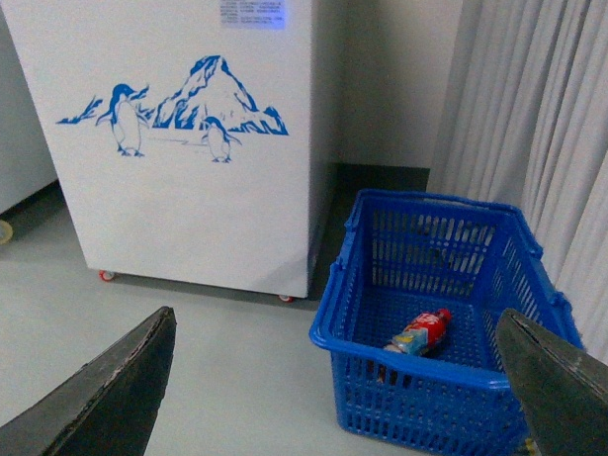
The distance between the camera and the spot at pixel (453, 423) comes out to 52.4 centimetres.
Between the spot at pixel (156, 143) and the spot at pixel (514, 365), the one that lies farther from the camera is the spot at pixel (156, 143).
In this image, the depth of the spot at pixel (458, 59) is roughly 94.4 centimetres.
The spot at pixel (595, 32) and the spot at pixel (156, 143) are 66.1 centimetres apart.
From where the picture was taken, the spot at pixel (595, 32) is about 50.8 centimetres away.
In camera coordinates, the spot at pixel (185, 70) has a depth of 60.7 centimetres.
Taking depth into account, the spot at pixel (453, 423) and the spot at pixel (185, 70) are 64.1 centimetres apart.
